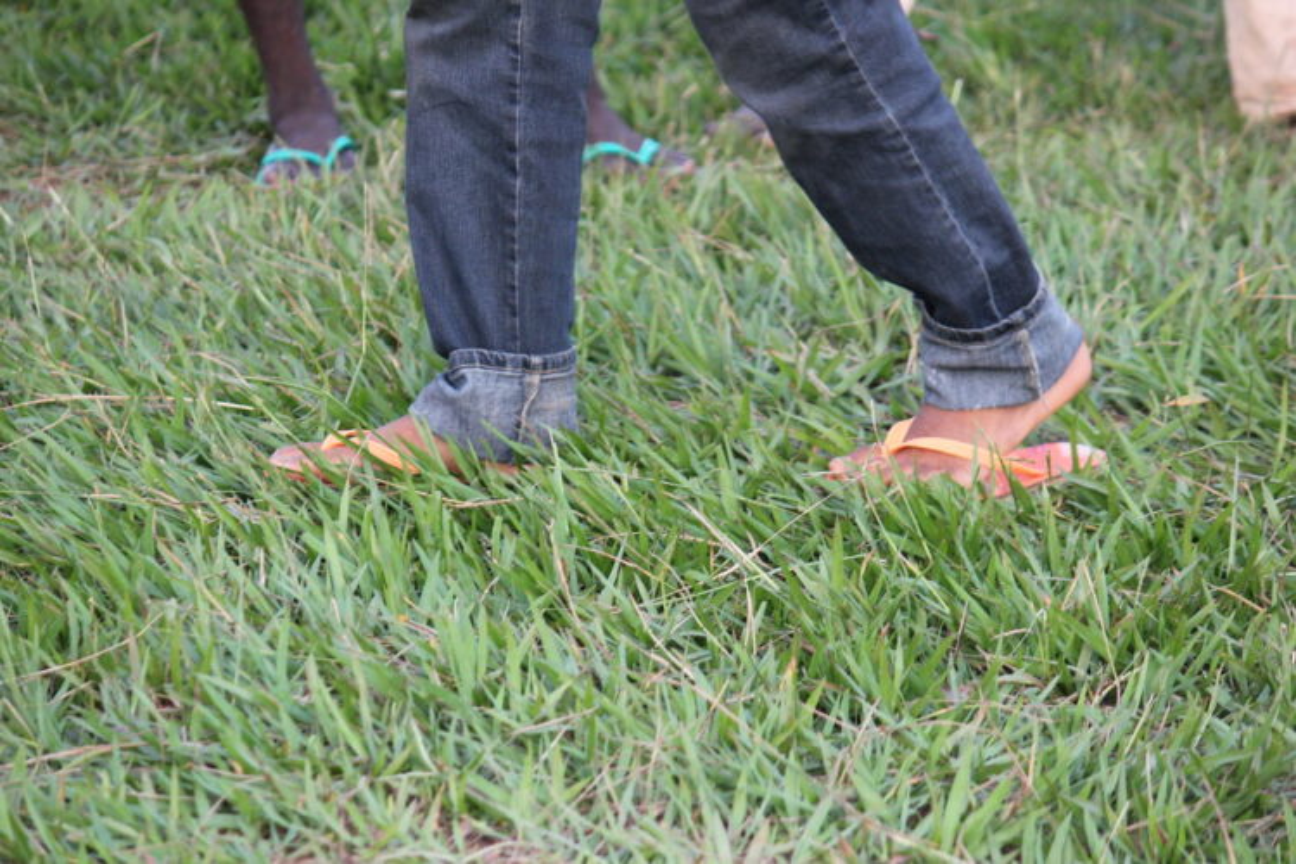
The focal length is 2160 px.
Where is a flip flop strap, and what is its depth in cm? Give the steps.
Location: (956, 451)
Edge pixels: (887, 434), (1048, 474)
Span in the image = sqrt((1048 - 887)^2 + (474 - 434)^2) = 166 px
Physical span: about 14.3 cm
Depth = focal length * physical span / span in the image = 2160 * 14.3 / 166 = 186.1 cm
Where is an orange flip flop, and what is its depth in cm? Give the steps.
Location: (1003, 465)
Edge pixels: (882, 443), (1106, 460)
Span in the image = sqrt((1106 - 882)^2 + (460 - 443)^2) = 225 px
Physical span: about 19.9 cm
Depth = focal length * physical span / span in the image = 2160 * 19.9 / 225 = 191.0 cm
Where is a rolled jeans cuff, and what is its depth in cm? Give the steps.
Location: (999, 356)
Edge pixels: (923, 381), (1080, 330)
Span in the image = sqrt((1080 - 923)^2 + (381 - 330)^2) = 165 px
Physical span: about 14.1 cm
Depth = focal length * physical span / span in the image = 2160 * 14.1 / 165 = 184.6 cm
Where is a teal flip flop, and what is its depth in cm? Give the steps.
Location: (304, 158)
Edge pixels: (258, 170), (358, 146)
Span in the image = sqrt((358 - 258)^2 + (170 - 146)^2) = 103 px
Physical span: about 12.5 cm
Depth = focal length * physical span / span in the image = 2160 * 12.5 / 103 = 262.1 cm
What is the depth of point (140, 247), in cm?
233.4
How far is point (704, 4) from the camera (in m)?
1.713
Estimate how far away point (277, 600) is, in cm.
174.5
